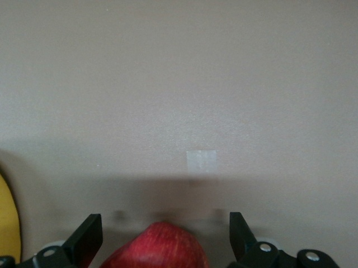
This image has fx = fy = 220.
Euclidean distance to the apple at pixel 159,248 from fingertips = 3.4cm
